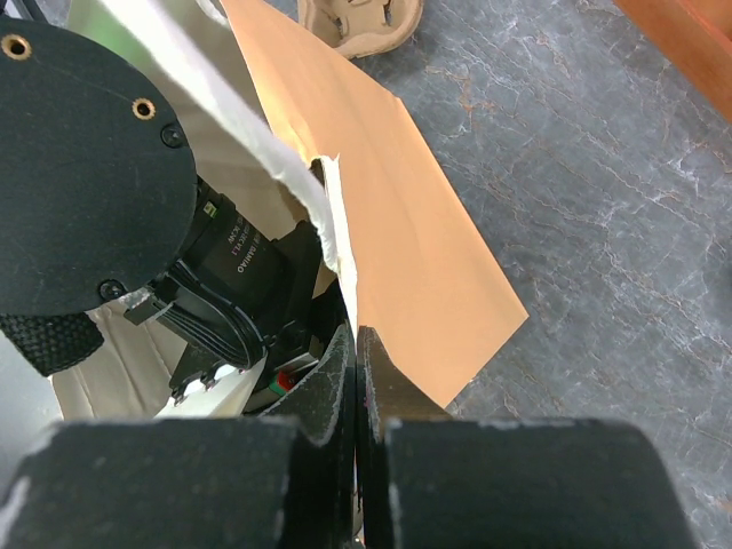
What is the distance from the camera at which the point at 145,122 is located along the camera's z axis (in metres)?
0.123

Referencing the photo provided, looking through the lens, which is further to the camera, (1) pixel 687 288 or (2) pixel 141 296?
(1) pixel 687 288

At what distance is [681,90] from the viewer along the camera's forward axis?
36.3 centimetres

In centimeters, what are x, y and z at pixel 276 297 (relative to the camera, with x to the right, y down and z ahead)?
(-3.6, 0.9, 18.6)

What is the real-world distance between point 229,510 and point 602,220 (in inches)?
15.88

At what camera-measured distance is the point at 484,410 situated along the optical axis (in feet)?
1.251

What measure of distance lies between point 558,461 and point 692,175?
42.3 centimetres

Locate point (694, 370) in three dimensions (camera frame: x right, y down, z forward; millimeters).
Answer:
(263, 75, 352)

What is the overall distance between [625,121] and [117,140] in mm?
390

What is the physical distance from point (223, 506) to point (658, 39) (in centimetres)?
46.4

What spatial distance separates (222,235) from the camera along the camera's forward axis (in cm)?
17.5

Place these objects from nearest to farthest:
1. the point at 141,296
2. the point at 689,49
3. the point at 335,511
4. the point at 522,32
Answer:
1. the point at 335,511
2. the point at 141,296
3. the point at 689,49
4. the point at 522,32

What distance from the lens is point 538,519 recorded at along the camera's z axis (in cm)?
3.0

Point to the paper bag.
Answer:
(423, 252)

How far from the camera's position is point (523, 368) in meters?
0.377

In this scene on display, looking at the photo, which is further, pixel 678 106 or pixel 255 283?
pixel 678 106

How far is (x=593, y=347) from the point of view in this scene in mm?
367

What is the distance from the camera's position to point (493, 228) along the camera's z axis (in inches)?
15.24
